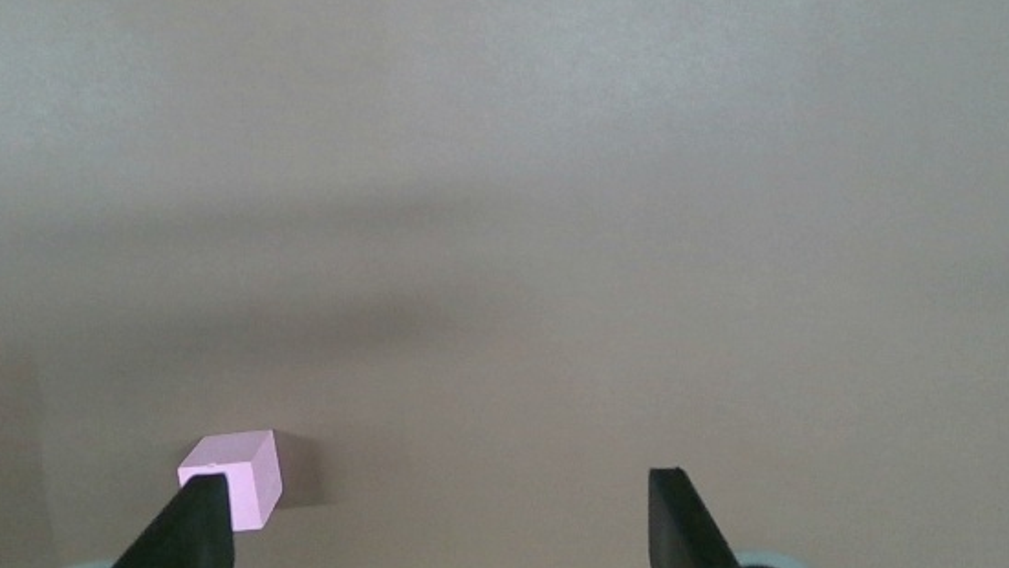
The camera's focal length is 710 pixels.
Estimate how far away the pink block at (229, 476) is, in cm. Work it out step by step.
Physical size ~ 8.0 cm
Endpoints: (223, 434), (237, 530)
Size in pixels = sqrt((237 - 223)**2 + (530 - 434)**2) = 97 px
Depth = focal length * physical size / size in pixels = 710 * 8.0 / 97 = 58.6 cm
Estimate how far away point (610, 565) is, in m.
0.643
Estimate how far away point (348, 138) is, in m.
0.583
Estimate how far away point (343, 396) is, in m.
0.621
